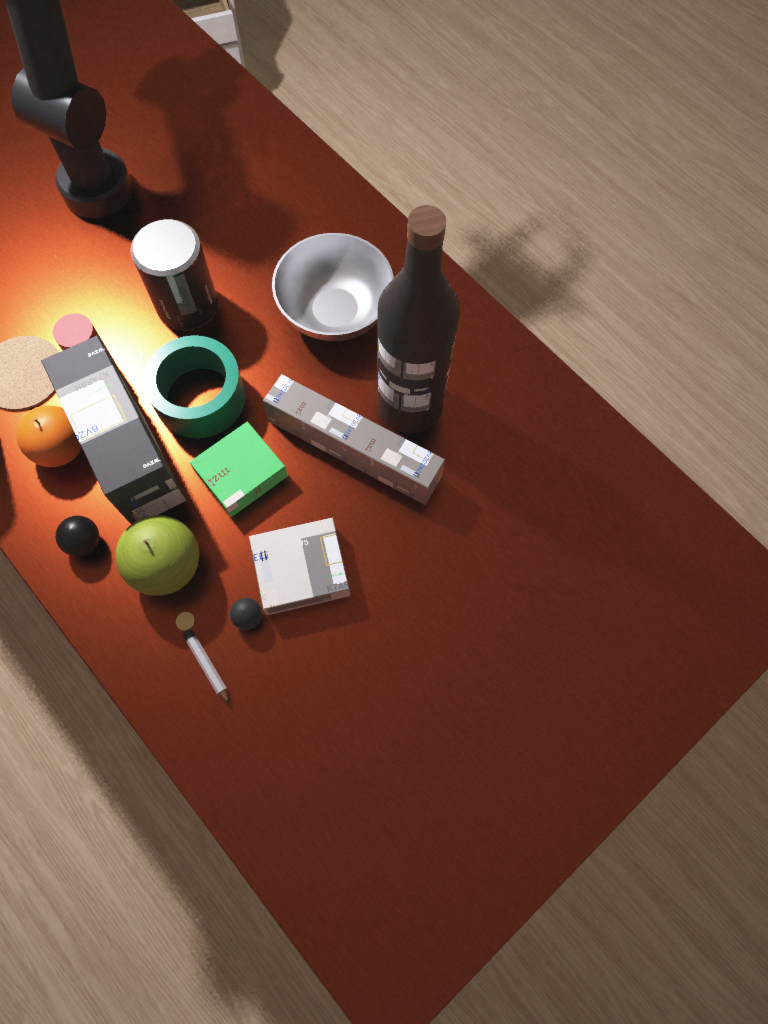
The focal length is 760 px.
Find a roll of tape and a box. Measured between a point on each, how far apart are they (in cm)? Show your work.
Roll of tape: at (183, 362), depth ≈ 86.9 cm
Box: at (112, 431), depth ≈ 75.7 cm
Difference across the image ≈ 9.9 cm
Depth difference = 86.9 − 75.7 = 11.2 cm
Straight-line distance = √(difference across the image² + depth difference²) = √(9.9² + 11.2²) = 14.9 cm
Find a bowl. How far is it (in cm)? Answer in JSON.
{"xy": [331, 285], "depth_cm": 92.6}
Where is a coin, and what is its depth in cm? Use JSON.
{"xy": [185, 621], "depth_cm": 78.7}
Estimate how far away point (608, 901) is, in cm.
141.1
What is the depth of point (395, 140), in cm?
202.1
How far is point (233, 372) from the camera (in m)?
0.83
